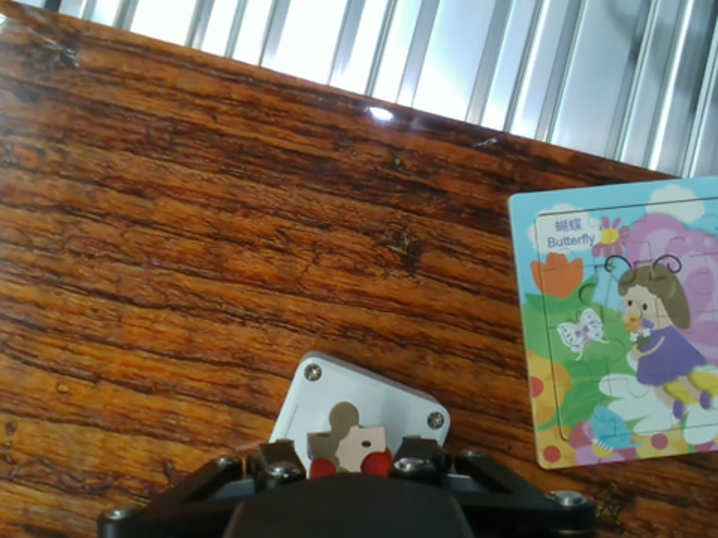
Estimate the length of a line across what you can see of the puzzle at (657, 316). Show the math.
Physical span ≈ 14.7 cm
Edge pixels: (642, 185), (673, 455)
Apparent span = √((673 − 642)² + (455 − 185)²) = 272 px
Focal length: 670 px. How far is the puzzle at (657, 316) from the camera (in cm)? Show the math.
Distance = focal length × physical span / apparent span = 670 × 14.7 / 272 = 36.2 cm
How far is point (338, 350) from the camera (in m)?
0.363
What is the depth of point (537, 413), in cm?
36.3
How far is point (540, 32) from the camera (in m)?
0.380
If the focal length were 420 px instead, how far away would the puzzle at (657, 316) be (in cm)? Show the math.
Distance = focal length × physical span / apparent span = 420 × 14.7 / 272 = 22.7 cm
